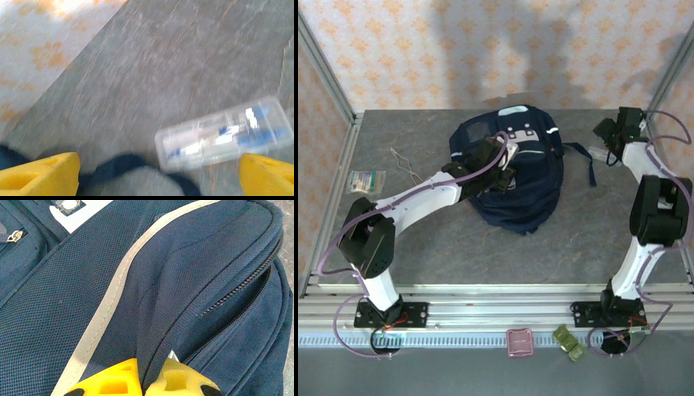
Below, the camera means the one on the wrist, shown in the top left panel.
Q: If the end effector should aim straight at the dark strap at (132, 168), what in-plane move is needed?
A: Left: 3.1cm; down: 10.8cm
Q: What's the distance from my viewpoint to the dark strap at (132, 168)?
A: 22.4cm
